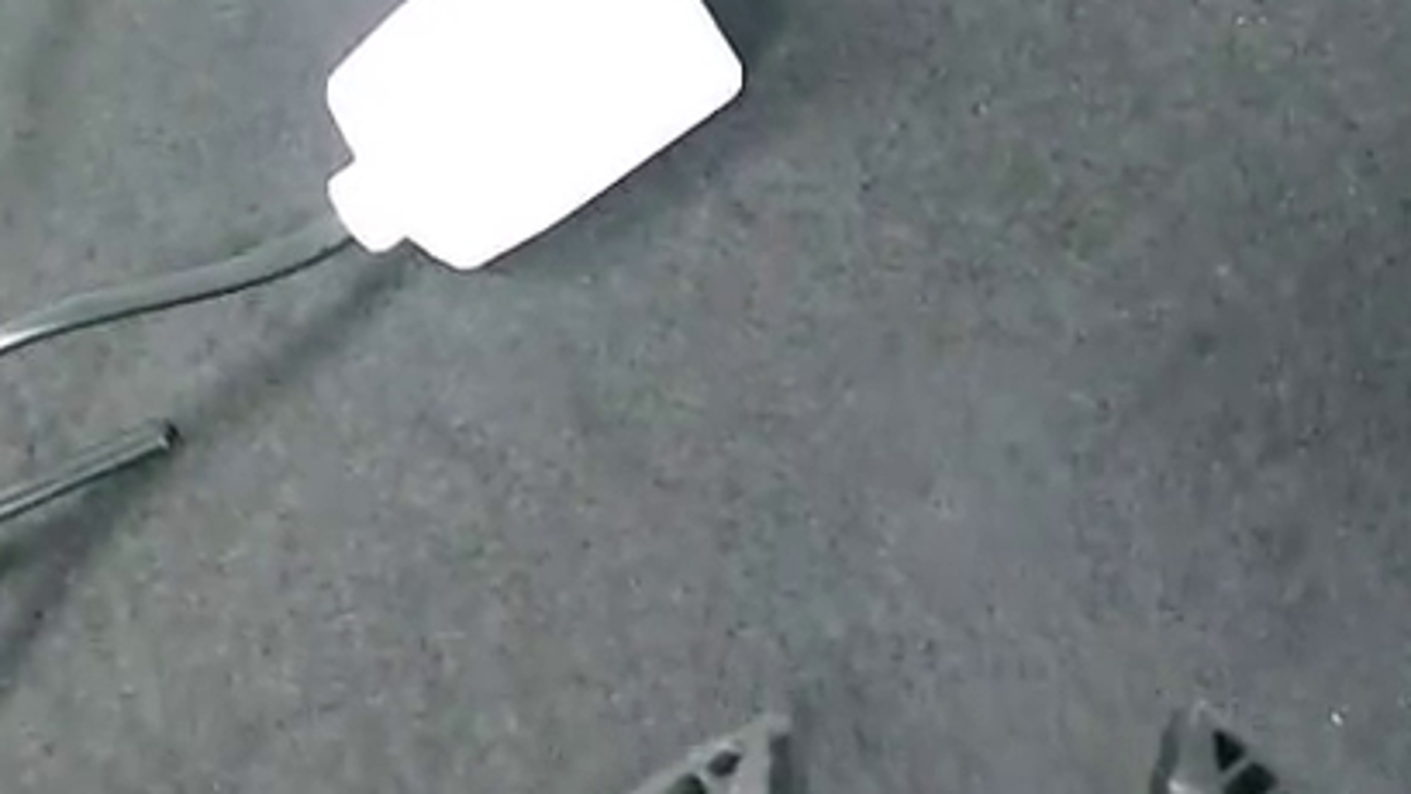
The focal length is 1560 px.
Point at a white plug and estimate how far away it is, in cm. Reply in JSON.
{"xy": [564, 50], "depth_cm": 19.9}
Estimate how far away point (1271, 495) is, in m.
0.184
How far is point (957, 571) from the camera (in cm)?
19.4
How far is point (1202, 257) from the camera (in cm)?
18.9
